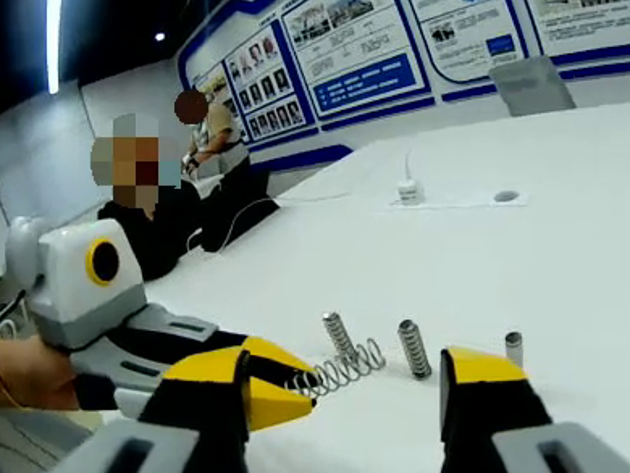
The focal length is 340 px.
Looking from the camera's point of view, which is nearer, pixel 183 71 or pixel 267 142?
pixel 267 142

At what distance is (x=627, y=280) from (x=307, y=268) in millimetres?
422

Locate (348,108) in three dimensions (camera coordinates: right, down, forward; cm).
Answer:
(27.3, -108.3, 273.6)

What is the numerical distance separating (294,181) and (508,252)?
3.555m

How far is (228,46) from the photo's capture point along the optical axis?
329.0cm

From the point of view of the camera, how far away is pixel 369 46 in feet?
7.354

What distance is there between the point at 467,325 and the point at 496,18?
209.0 centimetres

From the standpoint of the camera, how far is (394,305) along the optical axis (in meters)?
0.355

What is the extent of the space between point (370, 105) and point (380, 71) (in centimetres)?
31.5

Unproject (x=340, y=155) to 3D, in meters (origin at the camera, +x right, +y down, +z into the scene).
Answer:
(0.231, -0.755, 3.114)

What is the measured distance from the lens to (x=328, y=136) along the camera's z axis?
305.8 centimetres

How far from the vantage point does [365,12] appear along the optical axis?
2.083m

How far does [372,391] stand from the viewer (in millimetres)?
262

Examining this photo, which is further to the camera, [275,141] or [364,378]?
[275,141]

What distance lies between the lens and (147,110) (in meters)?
4.243

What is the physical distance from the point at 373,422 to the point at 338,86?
2811 mm

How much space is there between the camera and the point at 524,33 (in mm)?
1465

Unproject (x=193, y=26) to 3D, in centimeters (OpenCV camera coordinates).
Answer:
(-165.3, -262.2, 356.5)

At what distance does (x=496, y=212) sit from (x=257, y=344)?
39.9 cm

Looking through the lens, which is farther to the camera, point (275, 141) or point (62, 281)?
point (275, 141)

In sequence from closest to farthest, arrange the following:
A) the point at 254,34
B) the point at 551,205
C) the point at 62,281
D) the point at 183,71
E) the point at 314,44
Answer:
the point at 62,281
the point at 551,205
the point at 314,44
the point at 254,34
the point at 183,71

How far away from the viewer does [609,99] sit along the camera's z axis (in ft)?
4.310

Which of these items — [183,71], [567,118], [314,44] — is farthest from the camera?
[183,71]
